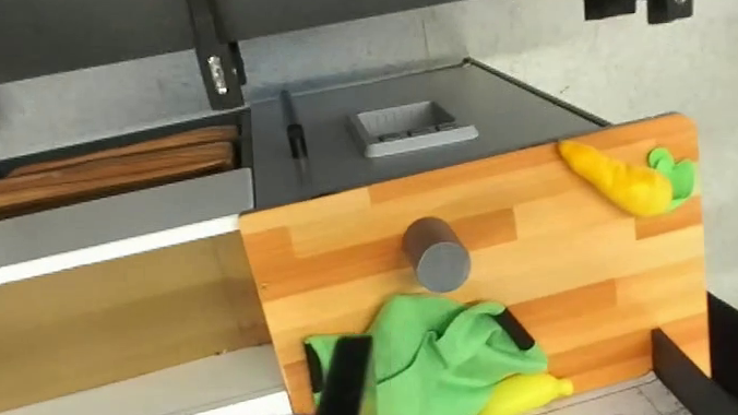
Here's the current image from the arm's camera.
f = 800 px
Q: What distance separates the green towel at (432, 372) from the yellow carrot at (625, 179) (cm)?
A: 22.9cm
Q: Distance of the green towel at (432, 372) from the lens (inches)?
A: 26.6in
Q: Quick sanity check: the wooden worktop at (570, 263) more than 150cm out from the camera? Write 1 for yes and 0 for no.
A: 0
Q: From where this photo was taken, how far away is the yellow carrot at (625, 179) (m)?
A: 0.635m
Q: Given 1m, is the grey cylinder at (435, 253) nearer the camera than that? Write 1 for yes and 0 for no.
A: 1
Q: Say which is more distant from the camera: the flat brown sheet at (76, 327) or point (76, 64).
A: the flat brown sheet at (76, 327)
